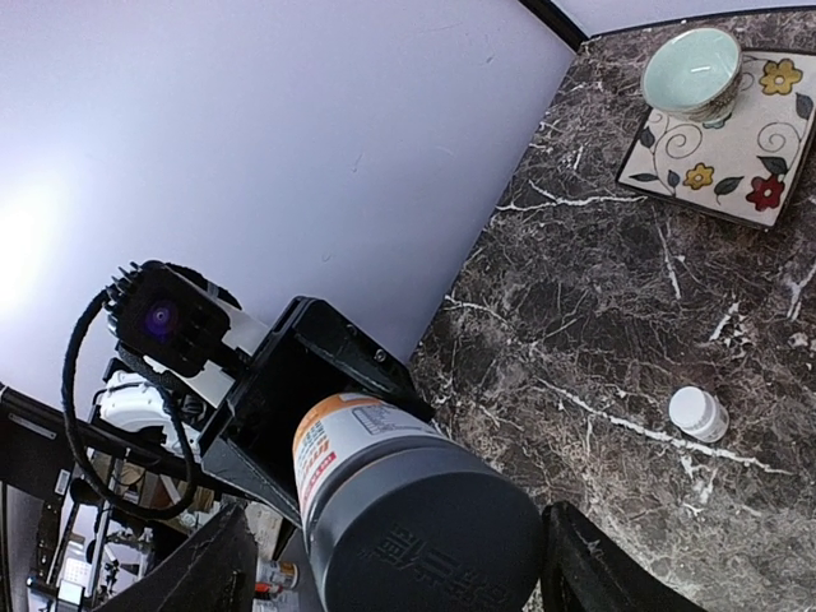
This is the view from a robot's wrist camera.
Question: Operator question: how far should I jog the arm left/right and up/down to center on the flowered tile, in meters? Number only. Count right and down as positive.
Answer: [0.314, -0.070]

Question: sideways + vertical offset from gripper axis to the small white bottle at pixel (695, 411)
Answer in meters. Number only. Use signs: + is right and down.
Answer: [0.199, 0.079]

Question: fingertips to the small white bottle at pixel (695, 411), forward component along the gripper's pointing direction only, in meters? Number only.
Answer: 0.125

